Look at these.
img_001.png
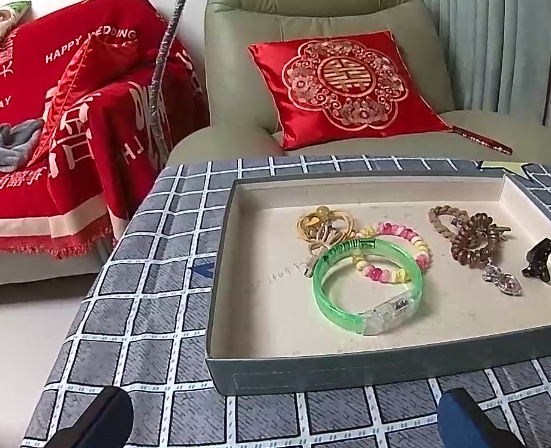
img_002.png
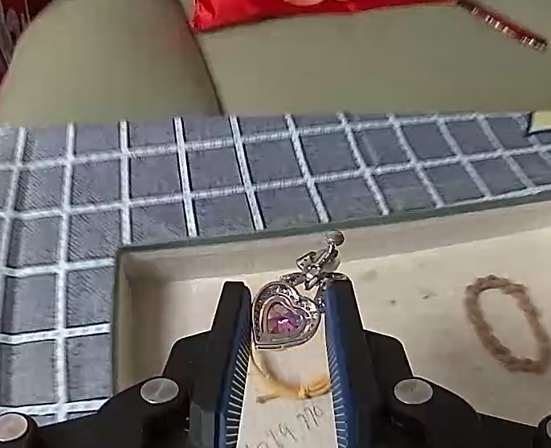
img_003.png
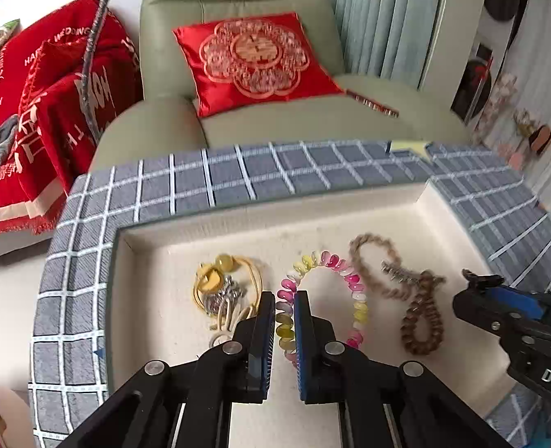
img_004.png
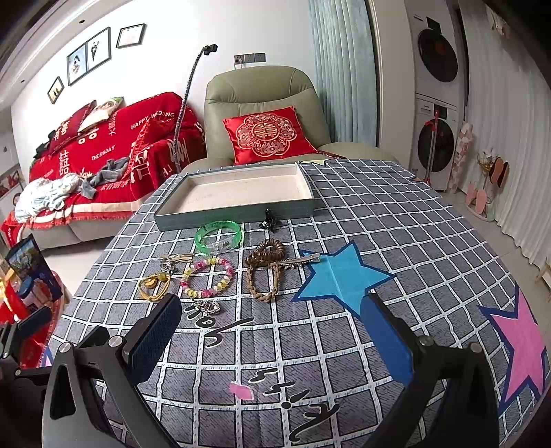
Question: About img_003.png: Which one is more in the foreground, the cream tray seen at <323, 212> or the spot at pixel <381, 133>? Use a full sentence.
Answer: Of the two, the cream tray seen at <323, 212> and the spot at pixel <381, 133>, the one nearest the camera is the cream tray seen at <323, 212>.

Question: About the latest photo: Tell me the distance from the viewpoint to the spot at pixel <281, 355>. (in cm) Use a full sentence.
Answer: The depth at the spot at pixel <281, 355> is 17.4 centimeters.

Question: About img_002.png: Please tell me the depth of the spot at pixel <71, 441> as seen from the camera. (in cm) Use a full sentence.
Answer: The range from the camera to the spot at pixel <71, 441> is 7.5 centimeters.

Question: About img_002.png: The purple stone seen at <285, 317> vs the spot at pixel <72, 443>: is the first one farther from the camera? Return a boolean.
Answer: true

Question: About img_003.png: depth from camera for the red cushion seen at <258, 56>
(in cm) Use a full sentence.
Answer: Relative to the camera, the red cushion seen at <258, 56> sits at a depth of 57.6 centimeters.

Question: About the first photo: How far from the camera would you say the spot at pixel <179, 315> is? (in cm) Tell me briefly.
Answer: The depth of the spot at pixel <179, 315> is 25.2 centimeters.

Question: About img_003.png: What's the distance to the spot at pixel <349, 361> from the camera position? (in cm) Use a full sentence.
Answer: The spot at pixel <349, 361> lies at roughly 7.0 centimeters from the camera.

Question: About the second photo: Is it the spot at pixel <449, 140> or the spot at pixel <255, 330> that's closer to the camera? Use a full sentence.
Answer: In the comparison between the spot at pixel <449, 140> and the spot at pixel <255, 330>, the closer to the camera is the spot at pixel <255, 330>.

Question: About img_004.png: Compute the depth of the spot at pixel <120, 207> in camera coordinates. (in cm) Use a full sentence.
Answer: The spot at pixel <120, 207> appears at a camera distance of 97.7 centimeters.

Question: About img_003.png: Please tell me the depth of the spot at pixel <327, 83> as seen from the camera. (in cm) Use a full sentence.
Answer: Measured from the camera, the spot at pixel <327, 83> is 64.3 centimeters away.

